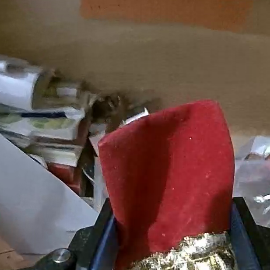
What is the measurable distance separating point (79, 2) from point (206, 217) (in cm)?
27.6

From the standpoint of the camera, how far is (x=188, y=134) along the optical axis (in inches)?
4.73

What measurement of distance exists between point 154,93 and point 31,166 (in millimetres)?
183

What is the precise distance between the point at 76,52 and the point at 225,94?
20.4 cm

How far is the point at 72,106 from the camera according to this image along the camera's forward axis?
25.7 centimetres

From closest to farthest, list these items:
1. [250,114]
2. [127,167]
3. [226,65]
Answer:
[127,167] < [226,65] < [250,114]

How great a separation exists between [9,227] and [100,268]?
0.176 meters

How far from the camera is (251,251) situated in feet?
0.245

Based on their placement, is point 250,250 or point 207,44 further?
point 207,44

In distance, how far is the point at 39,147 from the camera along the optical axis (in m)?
0.244

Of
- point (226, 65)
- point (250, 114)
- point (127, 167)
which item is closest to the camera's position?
point (127, 167)

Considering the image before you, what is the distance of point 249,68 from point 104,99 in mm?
195

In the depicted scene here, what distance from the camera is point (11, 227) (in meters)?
0.217

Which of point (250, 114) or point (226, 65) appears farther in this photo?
point (250, 114)

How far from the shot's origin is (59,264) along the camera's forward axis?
7.4 centimetres

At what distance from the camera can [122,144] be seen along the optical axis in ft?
0.335

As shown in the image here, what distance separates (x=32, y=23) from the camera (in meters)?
0.290

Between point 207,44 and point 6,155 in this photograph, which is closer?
point 6,155

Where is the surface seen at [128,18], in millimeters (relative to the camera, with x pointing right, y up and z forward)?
(-11, 136, 295)

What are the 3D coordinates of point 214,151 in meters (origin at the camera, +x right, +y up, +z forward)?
(0.036, -0.007, 0.119)

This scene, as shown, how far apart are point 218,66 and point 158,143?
25.3cm

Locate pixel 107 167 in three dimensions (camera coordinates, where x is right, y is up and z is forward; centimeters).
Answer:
(-1.0, -1.2, 10.0)

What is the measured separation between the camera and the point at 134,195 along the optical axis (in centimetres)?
10.5
